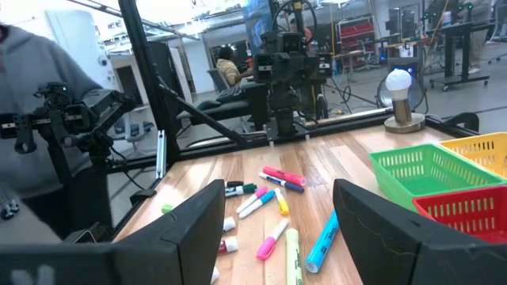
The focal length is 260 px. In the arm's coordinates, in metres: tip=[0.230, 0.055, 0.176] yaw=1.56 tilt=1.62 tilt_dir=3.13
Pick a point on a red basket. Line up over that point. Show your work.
Red basket: pixel (470, 210)
Spot straight below the gripper: below the image
Error right in the image: about 0.229 m
Error up in the image: about 0.168 m
Image right, in the arm's axes = (cos(yaw), sin(yaw)) = (cos(1.56), sin(1.56)) = (0.011, 1.000)
Image up, in the arm's axes = (-sin(yaw), cos(yaw)) = (-1.000, 0.011)
Move = error right * image right + error up * image up = 0.229 * (0.011, 1.000) + 0.168 * (-1.000, 0.011) = (-0.165, 0.231) m
Goal = tip + move = (0.230, 0.055) + (-0.165, 0.231) = (0.065, 0.286) m
Distance to move = sqrt((-0.165)^2 + 0.231^2) = 0.284 m
Already lined up (within 0.02 m)? 0.284 >= 0.02, so no
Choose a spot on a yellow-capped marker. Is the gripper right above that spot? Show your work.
Yellow-capped marker: pixel (282, 204)
Spot straight below the gripper: below the image
Error right in the image: about 0.009 m
Error up in the image: about 0.291 m
Image right, in the arm's axes = (cos(yaw), sin(yaw)) = (cos(1.56), sin(1.56)) = (0.011, 1.000)
Image up, in the arm's axes = (-sin(yaw), cos(yaw)) = (-1.000, 0.011)
Move = error right * image right + error up * image up = 0.009 * (0.011, 1.000) + 0.291 * (-1.000, 0.011) = (-0.291, 0.012) m
Goal = tip + move = (0.230, 0.055) + (-0.291, 0.012) = (-0.061, 0.067) m
Distance to move = sqrt((-0.291)^2 + 0.012^2) = 0.291 m
Lined up (within 0.02 m)? 0.291 >= 0.02, so no
